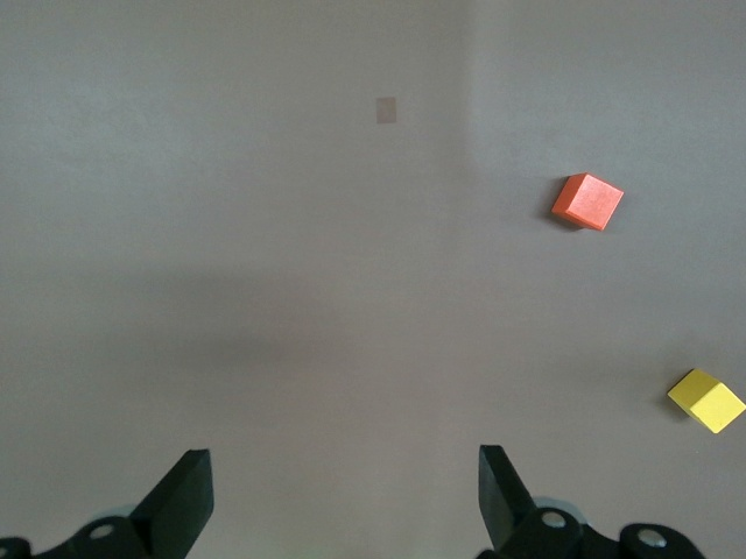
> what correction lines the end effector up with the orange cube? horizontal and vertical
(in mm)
right: 244 mm / up: 125 mm
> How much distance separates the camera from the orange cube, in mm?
roughly 505 mm
